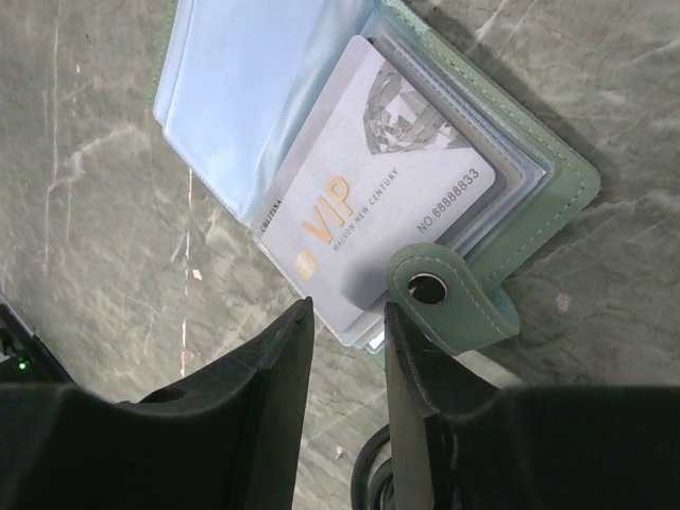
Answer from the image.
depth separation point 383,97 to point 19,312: 15.3 inches.
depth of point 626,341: 4.4 inches.
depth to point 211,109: 6.8 inches.
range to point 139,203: 10.1 inches.
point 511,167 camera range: 4.3 inches.
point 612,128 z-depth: 3.9 inches.
